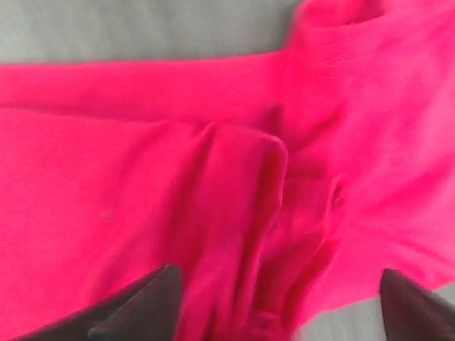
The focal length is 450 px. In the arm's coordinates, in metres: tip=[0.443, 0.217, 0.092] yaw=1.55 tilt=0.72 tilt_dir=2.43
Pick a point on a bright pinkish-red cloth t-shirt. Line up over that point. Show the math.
Bright pinkish-red cloth t-shirt: pixel (339, 157)
Where the gripper would land: (220, 228)
Gap right in the picture ≈ 0.059 m
Gap up in the picture ≈ 0.025 m
Picture right, in the arm's axes = (cos(yaw), sin(yaw)) = (cos(1.55), sin(1.55)) = (0.021, 1.000)
Picture up, in the arm's axes = (-sin(yaw), cos(yaw)) = (-1.000, 0.021)
Move = gap right × picture right + gap up × picture up = 0.059 × (0.021, 1.000) + 0.025 × (-1.000, 0.021) = (-0.024, 0.060) m
New position = tip + move = (0.443, 0.217) + (-0.024, 0.060) = (0.419, 0.277) m
Length of the move = √((-0.024)² + 0.060²) = 0.065 m
Lined up already (within 0.02 m)? 0.065 ≥ 0.02, so no
